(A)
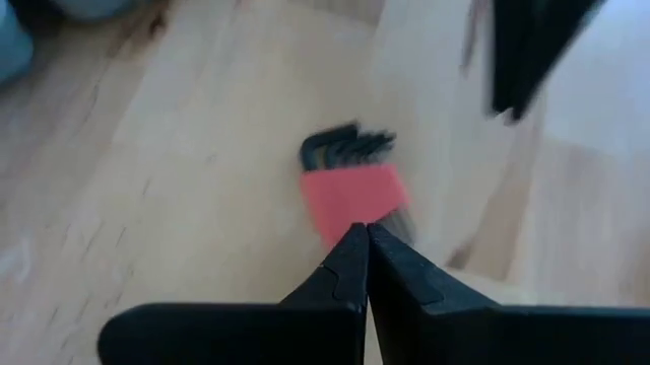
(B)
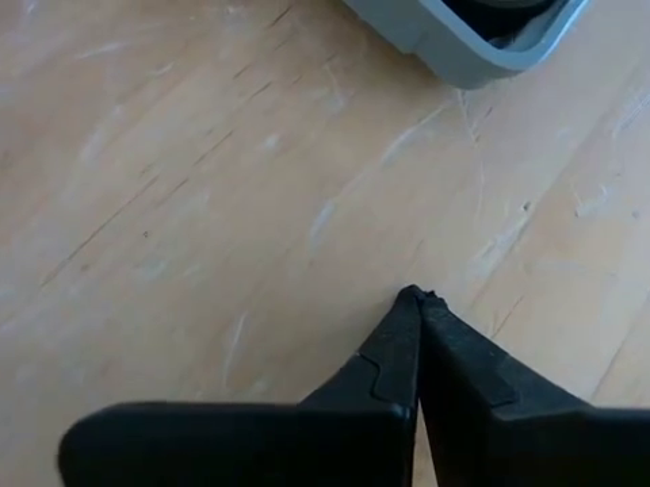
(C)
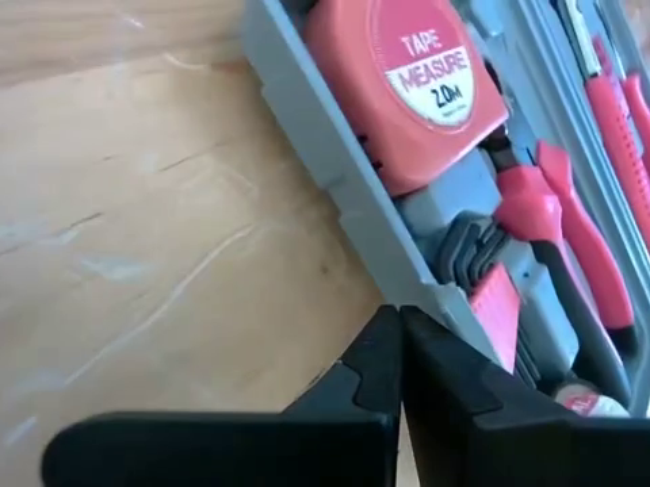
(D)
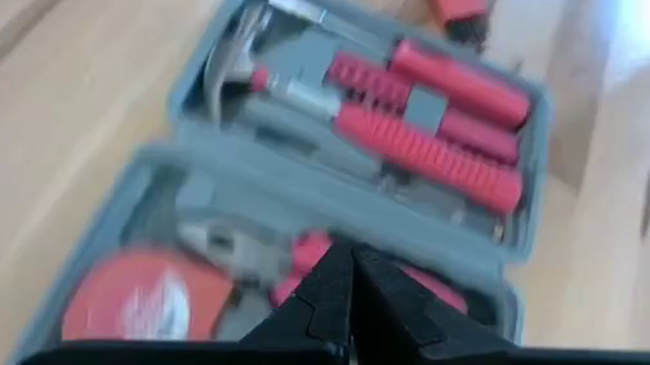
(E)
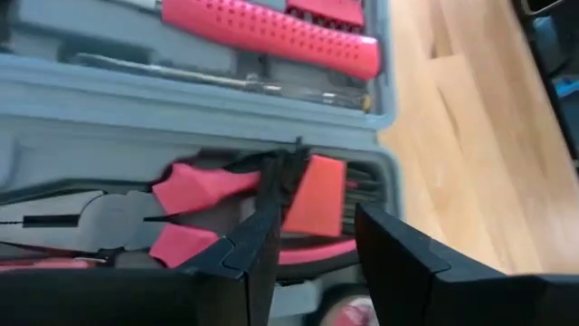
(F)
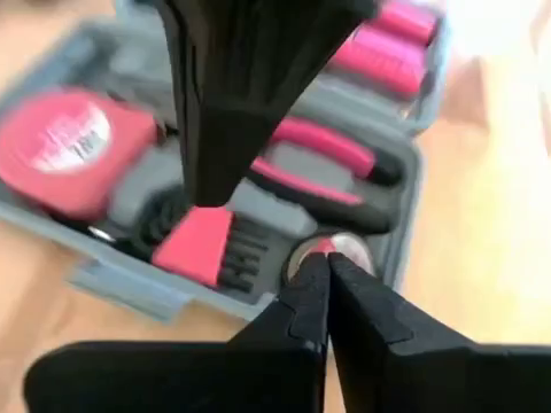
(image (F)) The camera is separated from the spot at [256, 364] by 3 cm.
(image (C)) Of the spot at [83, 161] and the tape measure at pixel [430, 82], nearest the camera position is the spot at [83, 161].
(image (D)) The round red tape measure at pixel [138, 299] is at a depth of 17 cm.
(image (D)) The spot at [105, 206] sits 19 cm from the camera.
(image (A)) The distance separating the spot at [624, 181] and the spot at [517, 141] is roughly 6 cm.
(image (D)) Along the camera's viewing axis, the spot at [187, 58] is 25 cm out.
